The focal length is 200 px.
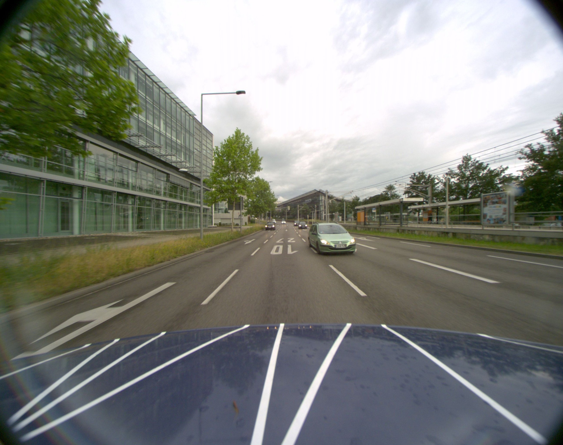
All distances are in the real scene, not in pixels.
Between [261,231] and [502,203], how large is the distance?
28961 mm

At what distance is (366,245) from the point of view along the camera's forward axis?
43.4 feet

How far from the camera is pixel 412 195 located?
150 ft

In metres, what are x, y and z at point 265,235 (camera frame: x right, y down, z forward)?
(-2.21, 1.41, 25.54)

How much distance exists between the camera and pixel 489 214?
1161 centimetres

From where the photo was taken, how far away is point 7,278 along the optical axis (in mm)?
4358

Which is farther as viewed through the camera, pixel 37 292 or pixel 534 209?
pixel 534 209

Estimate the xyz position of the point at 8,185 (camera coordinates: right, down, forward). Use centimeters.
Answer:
(-4087, -590, 2943)

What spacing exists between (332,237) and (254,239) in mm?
11190

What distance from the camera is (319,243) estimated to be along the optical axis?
10249 mm

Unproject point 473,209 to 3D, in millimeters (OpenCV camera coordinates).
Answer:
(37151, -2891, 38522)

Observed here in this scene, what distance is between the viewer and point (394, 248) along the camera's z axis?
37.9 feet

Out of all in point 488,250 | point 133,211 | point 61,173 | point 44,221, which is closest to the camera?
point 488,250

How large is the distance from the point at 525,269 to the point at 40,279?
44.7 feet

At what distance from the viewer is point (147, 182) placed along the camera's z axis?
920 inches

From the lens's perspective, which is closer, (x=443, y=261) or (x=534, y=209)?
(x=443, y=261)

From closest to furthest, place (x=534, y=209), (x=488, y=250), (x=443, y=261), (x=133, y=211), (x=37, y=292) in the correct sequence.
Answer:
(x=37, y=292), (x=443, y=261), (x=488, y=250), (x=133, y=211), (x=534, y=209)

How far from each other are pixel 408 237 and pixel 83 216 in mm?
26266

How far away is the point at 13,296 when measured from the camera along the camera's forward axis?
3.87 metres

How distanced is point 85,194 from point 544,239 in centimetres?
2861

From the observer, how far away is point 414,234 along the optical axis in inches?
673

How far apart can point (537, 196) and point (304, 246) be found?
111 ft
